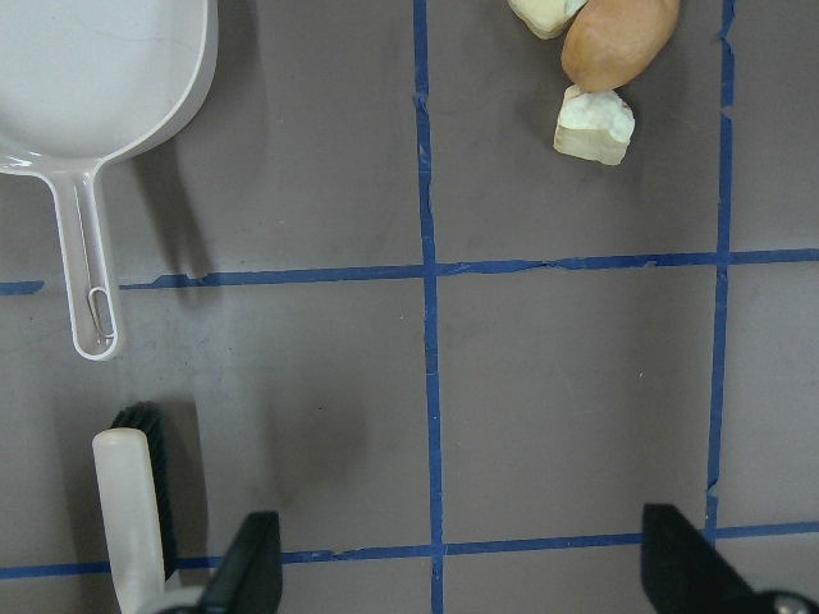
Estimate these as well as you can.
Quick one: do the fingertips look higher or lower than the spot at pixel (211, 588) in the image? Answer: Higher.
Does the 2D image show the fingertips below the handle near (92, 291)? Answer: Yes.
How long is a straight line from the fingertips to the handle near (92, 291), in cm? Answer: Approx. 32.8 centimetres.
